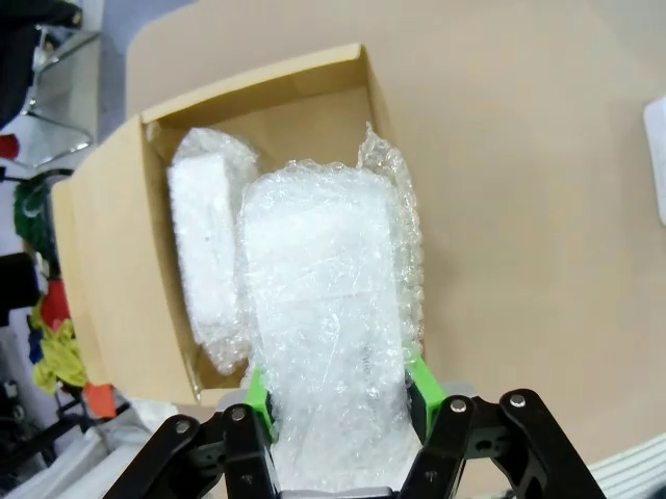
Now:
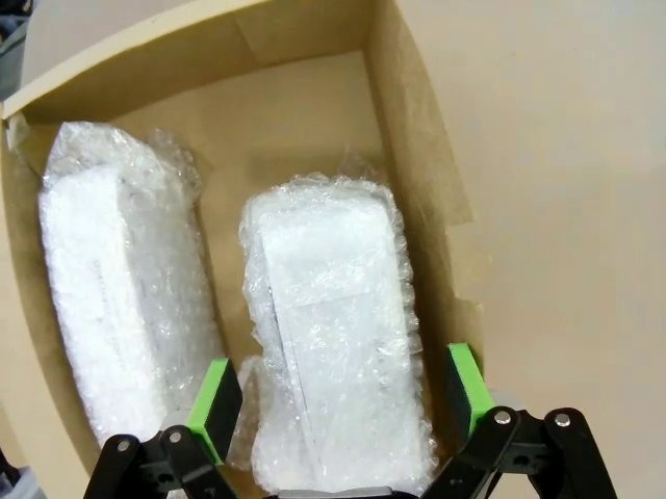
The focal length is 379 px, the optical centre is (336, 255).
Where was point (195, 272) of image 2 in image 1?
hidden
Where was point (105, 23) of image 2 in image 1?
[192, 58]
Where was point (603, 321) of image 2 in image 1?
[544, 269]
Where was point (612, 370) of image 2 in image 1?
[557, 309]
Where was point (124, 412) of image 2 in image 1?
[216, 295]
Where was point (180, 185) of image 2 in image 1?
[255, 168]
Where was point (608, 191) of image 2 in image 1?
[543, 174]
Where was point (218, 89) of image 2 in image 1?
[275, 110]
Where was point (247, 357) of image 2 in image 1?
hidden
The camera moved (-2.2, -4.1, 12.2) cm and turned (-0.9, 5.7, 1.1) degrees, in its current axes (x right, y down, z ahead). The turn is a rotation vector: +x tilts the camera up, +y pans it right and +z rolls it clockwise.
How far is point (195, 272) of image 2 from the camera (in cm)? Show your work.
Match in image 1: hidden, so can't triangulate
Depth ~ 18.4 cm
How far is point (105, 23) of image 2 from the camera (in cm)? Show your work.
Match in image 1: (192, 58)
Lens distortion: too large to triangulate
Depth ~ 19.9 cm
